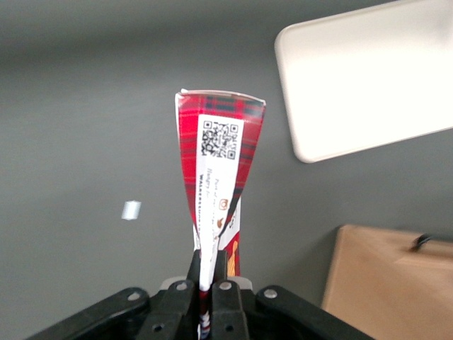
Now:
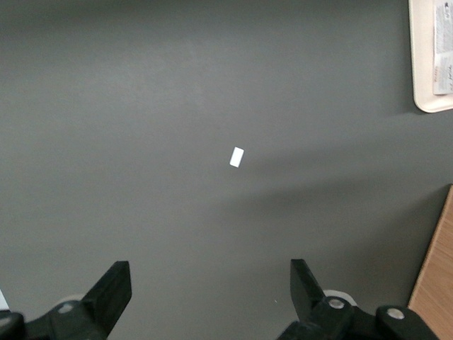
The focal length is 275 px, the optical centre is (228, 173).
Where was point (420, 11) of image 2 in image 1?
[286, 76]
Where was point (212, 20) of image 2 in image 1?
[89, 82]
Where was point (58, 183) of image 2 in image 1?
out of view
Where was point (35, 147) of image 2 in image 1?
out of view
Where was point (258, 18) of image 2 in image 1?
[135, 80]
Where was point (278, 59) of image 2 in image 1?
[158, 118]
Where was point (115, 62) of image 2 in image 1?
out of view
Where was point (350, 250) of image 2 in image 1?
hidden
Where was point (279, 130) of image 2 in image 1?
[166, 185]
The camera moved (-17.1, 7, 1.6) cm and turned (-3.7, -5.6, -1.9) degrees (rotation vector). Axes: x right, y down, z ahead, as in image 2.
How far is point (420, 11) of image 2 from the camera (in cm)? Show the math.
In image 1: (286, 76)
Lens distortion: small
Without the rotation = (286, 76) rotated by (3.7, 5.6, 1.9) degrees = (320, 55)
Parallax in x = 320 - 420 = -100 px
Pixels from centre = 320 - 228 = 92 px
Depth = (focal length · move right - pixels from centre · move ahead) / parallax = (275 · (-17.1) - 92 · 1.6) / (-100) = (-4702.5 - 147.2) / (-100) = -4849.7 / (-100) = 48.5 cm
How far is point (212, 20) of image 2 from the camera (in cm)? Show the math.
In image 1: (89, 82)
Lens distortion: small
Without the rotation = (89, 82) rotated by (3.7, 5.6, 1.9) degrees = (122, 62)
Parallax in x = 122 - 212 = -90 px
Pixels from centre = 122 - 228 = -106 px
Depth = (focal length · move right - pixels from centre · move ahead) / parallax = (275 · (-17.1) - (-106) · 1.6) / (-90) = (-4702.5 - (-169.6)) / (-90) = -4532.9 / (-90) = 50.4 cm
